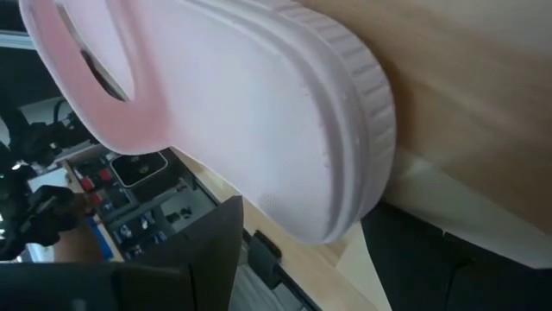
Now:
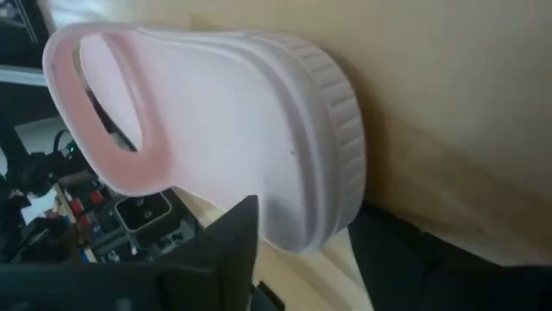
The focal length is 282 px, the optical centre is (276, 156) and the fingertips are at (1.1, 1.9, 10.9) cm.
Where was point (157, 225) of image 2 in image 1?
[153, 180]
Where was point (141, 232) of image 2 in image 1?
[137, 187]
